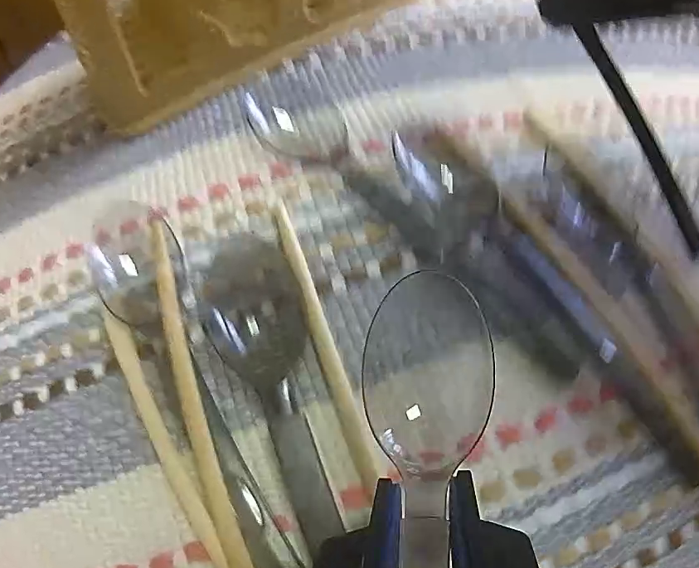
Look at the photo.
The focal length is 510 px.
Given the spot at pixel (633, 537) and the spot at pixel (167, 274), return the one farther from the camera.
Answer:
The spot at pixel (167, 274).
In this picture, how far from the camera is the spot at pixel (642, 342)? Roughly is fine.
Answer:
About 164 mm.
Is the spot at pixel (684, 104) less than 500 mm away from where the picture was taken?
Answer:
Yes.
